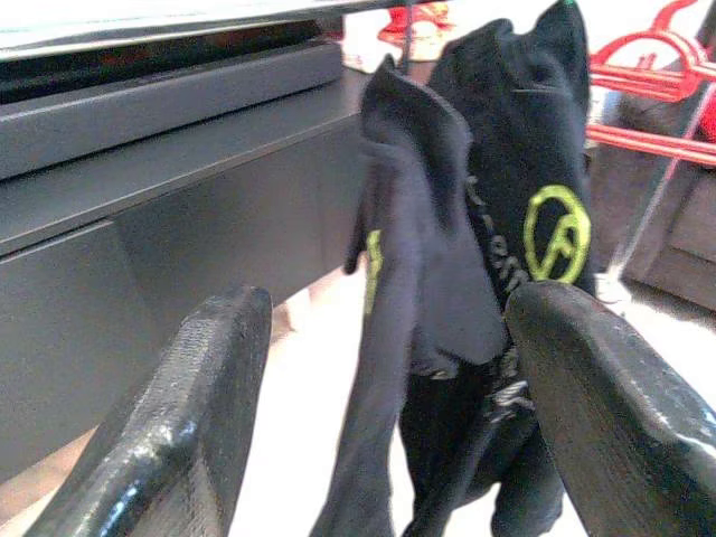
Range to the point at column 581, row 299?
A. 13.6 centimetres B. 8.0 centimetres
B. 8.0 centimetres
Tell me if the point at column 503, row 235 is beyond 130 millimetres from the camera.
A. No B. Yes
B. Yes
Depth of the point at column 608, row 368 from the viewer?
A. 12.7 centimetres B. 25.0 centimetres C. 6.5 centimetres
C. 6.5 centimetres
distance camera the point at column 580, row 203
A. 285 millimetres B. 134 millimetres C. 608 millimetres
A. 285 millimetres
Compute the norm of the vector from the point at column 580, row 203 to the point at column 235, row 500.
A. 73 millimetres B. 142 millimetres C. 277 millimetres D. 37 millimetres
C. 277 millimetres
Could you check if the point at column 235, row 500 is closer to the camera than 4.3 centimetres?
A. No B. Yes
A. No
